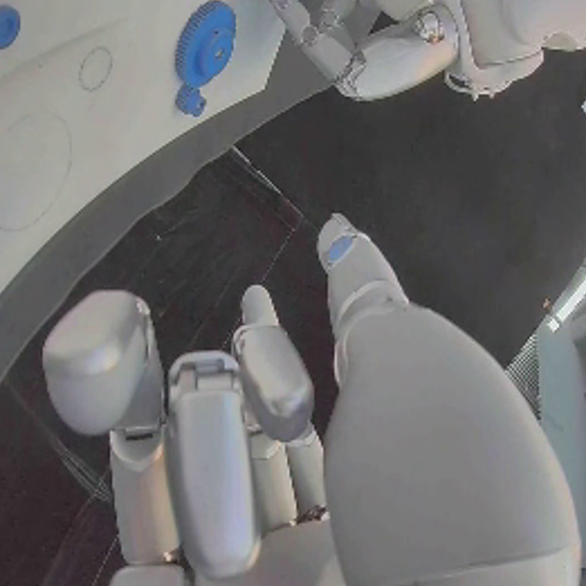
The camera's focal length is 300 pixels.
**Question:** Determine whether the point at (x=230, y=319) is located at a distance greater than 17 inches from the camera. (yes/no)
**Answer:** Yes.

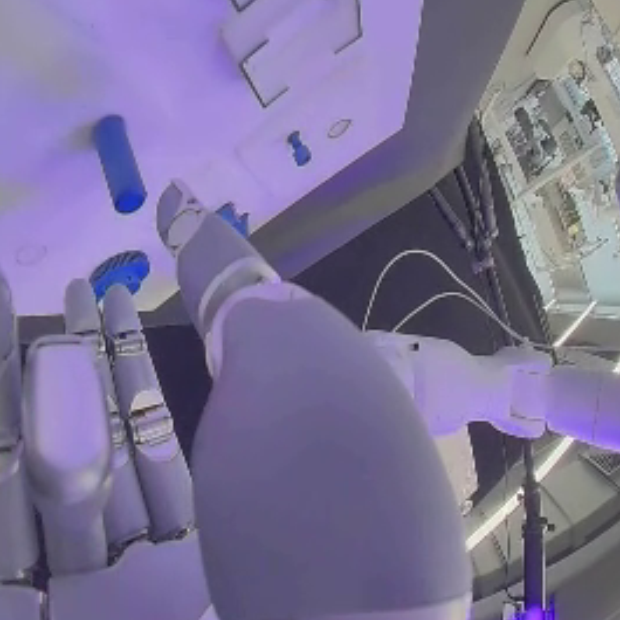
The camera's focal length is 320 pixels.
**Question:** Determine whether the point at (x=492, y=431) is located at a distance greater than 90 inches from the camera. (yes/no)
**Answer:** No.

